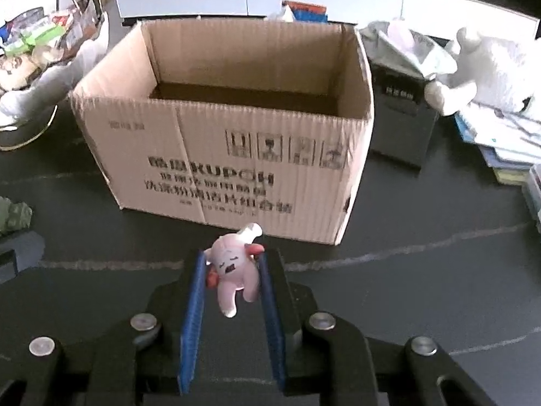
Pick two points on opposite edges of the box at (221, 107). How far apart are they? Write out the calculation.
Physical size ≈ 20.4 cm
Opposite edges: (205, 223), (234, 19)
Size in pixels = √((234 - 205)² + (223 - 19)²) = 206 px
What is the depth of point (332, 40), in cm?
29.6
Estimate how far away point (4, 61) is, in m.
0.376
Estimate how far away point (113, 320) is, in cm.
26.5
